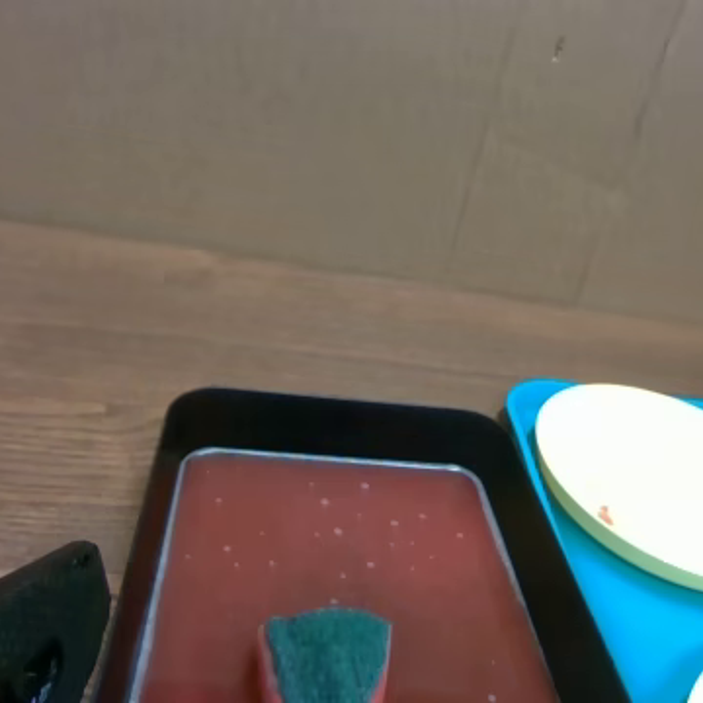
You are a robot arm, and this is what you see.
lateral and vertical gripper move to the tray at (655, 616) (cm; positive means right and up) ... [+12.2, -19.1]
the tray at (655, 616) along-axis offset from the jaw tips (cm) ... 16.0
